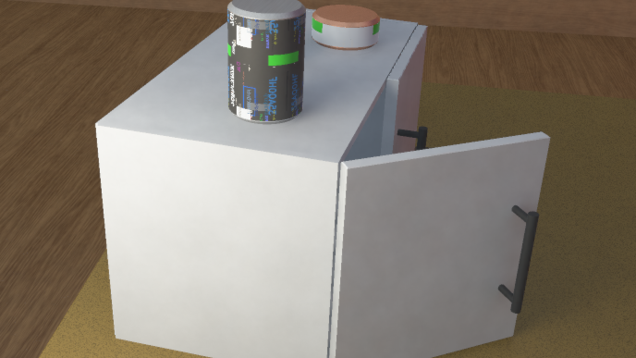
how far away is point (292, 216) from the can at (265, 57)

Approximately 14.9 centimetres

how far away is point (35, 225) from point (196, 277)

Approximately 182.1 centimetres

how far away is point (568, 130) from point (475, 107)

Approximately 17.6 centimetres

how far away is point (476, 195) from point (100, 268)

Approximately 48.1 centimetres

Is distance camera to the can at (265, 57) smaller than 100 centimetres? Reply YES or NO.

YES

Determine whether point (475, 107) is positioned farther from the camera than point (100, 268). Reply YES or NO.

YES

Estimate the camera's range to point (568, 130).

Approximately 146.9 centimetres

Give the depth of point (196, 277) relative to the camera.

Approximately 84.7 centimetres

